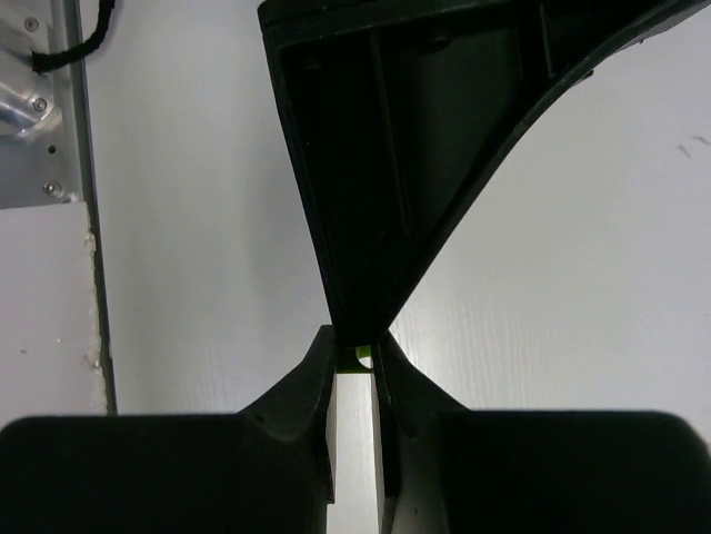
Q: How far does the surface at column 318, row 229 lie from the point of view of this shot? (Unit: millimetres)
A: About 116 millimetres.
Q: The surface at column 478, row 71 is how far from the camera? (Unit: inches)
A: About 4.1 inches.
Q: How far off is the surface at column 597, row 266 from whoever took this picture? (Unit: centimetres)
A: About 34.3 centimetres.
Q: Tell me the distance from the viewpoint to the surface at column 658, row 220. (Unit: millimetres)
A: About 344 millimetres.
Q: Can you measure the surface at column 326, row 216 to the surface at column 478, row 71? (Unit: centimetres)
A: About 5.1 centimetres.
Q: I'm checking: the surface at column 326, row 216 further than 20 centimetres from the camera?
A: Nope.
